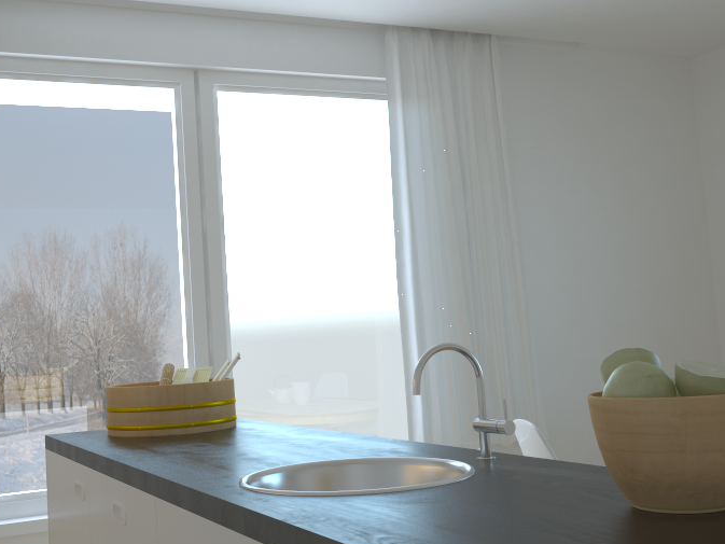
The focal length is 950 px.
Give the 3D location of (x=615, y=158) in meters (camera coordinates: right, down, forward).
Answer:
(1.41, -0.63, 5.41)

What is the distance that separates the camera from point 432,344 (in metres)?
4.62

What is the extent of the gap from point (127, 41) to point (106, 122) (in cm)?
37

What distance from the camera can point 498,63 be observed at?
5003mm

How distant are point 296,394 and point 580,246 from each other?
1811 millimetres

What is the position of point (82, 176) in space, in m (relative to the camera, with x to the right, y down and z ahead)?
(-1.22, -0.42, 4.08)

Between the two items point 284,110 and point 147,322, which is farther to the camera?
point 284,110

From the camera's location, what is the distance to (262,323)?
4.42 meters

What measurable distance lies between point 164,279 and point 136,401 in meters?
1.65

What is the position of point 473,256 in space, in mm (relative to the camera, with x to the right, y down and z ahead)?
(549, -76, 4796)

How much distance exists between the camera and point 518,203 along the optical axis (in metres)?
5.07

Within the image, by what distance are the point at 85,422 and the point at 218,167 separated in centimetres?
129

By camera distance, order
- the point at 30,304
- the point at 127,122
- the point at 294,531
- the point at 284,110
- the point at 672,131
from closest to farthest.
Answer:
the point at 294,531 < the point at 30,304 < the point at 127,122 < the point at 284,110 < the point at 672,131

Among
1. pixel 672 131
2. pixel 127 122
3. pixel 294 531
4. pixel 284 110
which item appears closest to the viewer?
pixel 294 531

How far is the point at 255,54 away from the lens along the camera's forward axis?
4.43 metres

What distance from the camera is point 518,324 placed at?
4918 mm

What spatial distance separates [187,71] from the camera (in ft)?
14.2

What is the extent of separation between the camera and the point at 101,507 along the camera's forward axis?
2.19m

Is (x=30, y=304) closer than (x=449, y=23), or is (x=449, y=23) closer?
(x=30, y=304)

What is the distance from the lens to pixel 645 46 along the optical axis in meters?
5.43

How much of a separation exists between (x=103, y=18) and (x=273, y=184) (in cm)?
108

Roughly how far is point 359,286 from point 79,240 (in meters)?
1.38

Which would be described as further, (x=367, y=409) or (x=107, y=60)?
(x=367, y=409)
